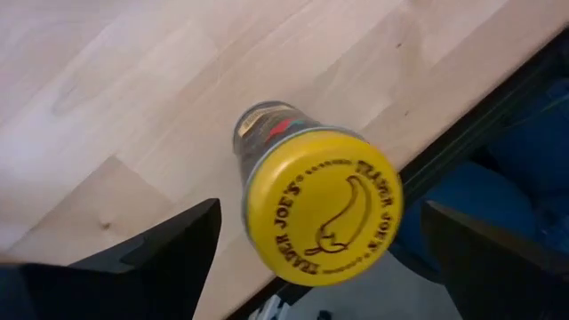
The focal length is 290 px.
> Need the farther of point [447, 109] and point [129, 48] from the camera.
1: point [129, 48]
2: point [447, 109]
2
> How far off is point [329, 298] from whoever took this picture?
1: 50.3 inches
2: 531.9 inches
3: 242.4 inches
4: 110.4 inches
1
> Let me know the depth of point [453, 293].
1: 3.4 inches
2: 5.2 inches
1
> Based on this photo, what's the distance between point [447, 109] and point [12, 110]?
1: 5.7 inches
2: 11.0 inches
2
> Check if point [445, 82] is closer to camera than point [12, 110].
1: Yes
2: No
2
> Can you estimate how far point [129, 48] is from point [445, 82]?
1: 8.2 inches
2: 15.7 inches
1
> Camera-to-point [82, 275] range?
1: 1.8 inches
2: 0.8 inches
3: 0.2 inches
4: 0.4 inches
1
